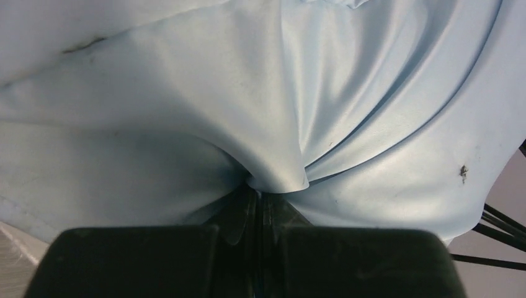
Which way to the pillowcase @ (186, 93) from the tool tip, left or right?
For the pillowcase @ (186, 93), it's left.

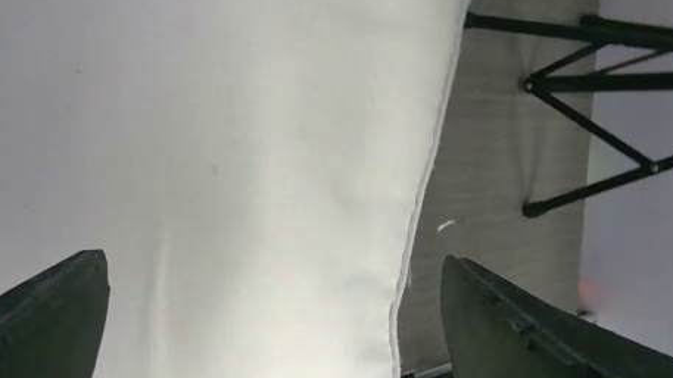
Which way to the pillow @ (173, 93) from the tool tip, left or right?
For the pillow @ (173, 93), it's left.

